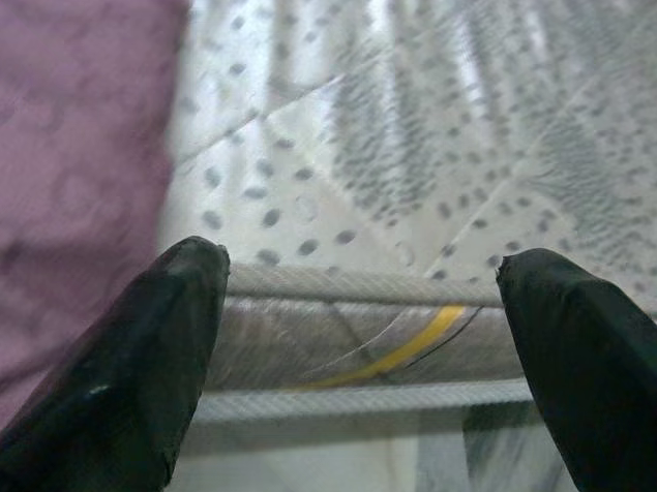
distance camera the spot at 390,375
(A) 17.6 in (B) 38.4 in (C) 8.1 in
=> C
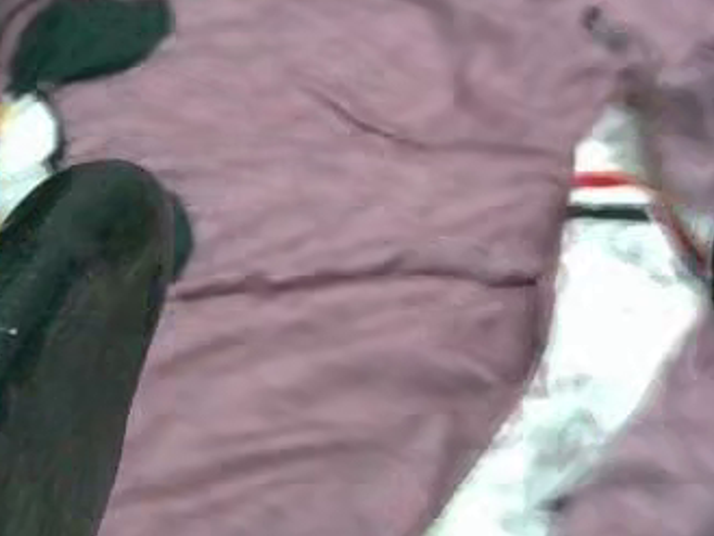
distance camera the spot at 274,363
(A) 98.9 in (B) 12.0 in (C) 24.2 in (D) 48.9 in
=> B
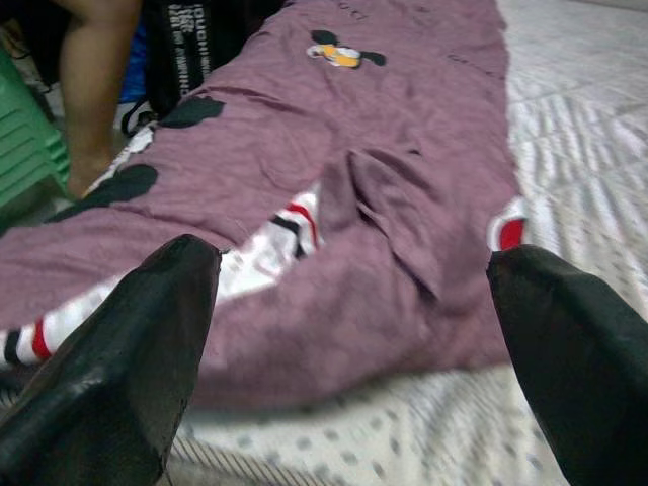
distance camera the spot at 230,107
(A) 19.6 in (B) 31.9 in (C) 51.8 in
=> A
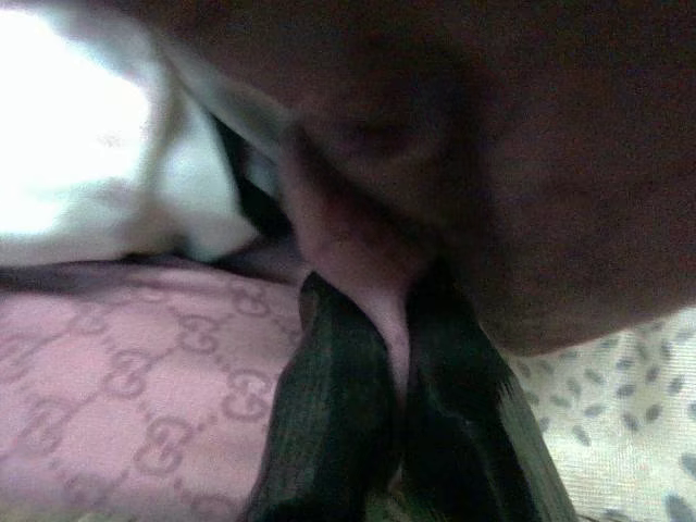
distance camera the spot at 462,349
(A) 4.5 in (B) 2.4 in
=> B
